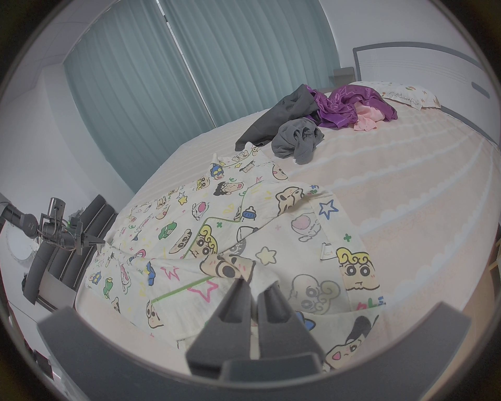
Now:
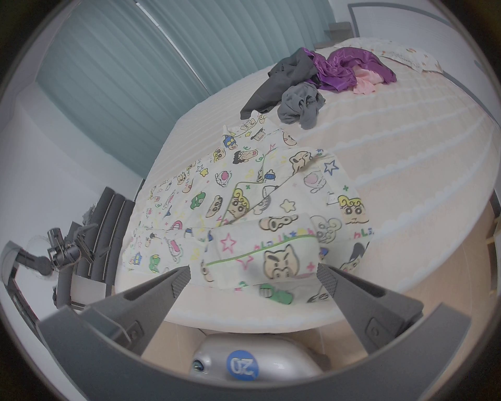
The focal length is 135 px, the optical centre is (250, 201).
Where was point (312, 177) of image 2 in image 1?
[302, 220]
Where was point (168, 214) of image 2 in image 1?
[136, 238]
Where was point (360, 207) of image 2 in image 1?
[367, 266]
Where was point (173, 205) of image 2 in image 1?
[143, 230]
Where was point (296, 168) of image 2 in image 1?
[282, 207]
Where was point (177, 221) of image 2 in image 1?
[142, 250]
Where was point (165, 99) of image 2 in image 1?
[173, 123]
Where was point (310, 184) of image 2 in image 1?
[299, 230]
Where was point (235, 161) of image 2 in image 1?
[216, 193]
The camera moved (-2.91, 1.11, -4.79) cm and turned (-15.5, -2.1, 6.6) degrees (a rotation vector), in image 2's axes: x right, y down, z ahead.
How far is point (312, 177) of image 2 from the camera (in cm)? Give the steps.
In image 1: (302, 220)
Lens distortion: small
With the camera's turn undone = (302, 220) rotated by (15.5, 2.1, -6.6) degrees = (308, 177)
Disparity in x = 308 - 312 = -4 px, too small to triangulate
Depth by eye ~ 20.1 cm
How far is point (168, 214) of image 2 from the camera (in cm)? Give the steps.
In image 1: (136, 238)
Lens distortion: too large to triangulate
Depth by eye ~ 31.7 cm
